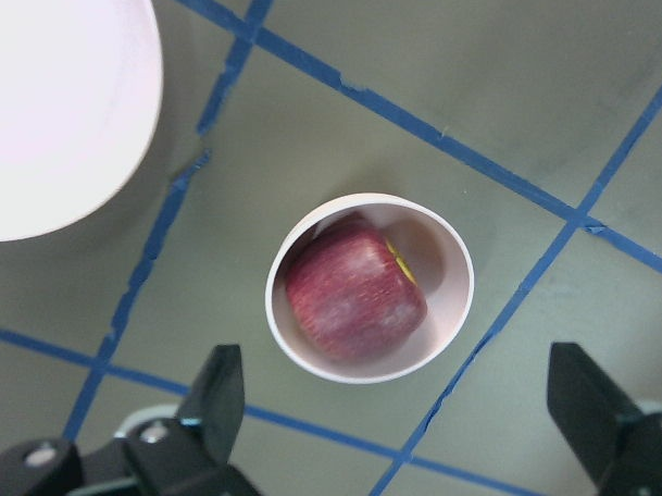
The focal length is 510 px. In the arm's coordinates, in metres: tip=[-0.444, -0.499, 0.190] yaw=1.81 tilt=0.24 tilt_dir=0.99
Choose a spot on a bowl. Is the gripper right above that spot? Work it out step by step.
Bowl: at (433, 250)
Spot straight below the gripper: (335, 197)
Gap right in the picture: about 0.058 m
Gap up in the picture: about -0.035 m
Picture right, in the arm's axes = (cos(yaw), sin(yaw)) = (cos(1.81), sin(1.81)) = (-0.237, 0.972)
Picture up, in the arm's axes = (-sin(yaw), cos(yaw)) = (-0.972, -0.237)
Move = gap right * picture right + gap up * picture up = 0.058 * (-0.237, 0.972) + (-0.035) * (-0.972, -0.237) = (0.020, 0.065) m
Goal = tip + move = (-0.444, -0.499) + (0.020, 0.065) = (-0.424, -0.434) m
Distance to move = sqrt(0.020^2 + 0.065^2) = 0.068 m
Lined up (within 0.02 m)? 0.068 >= 0.02, so no
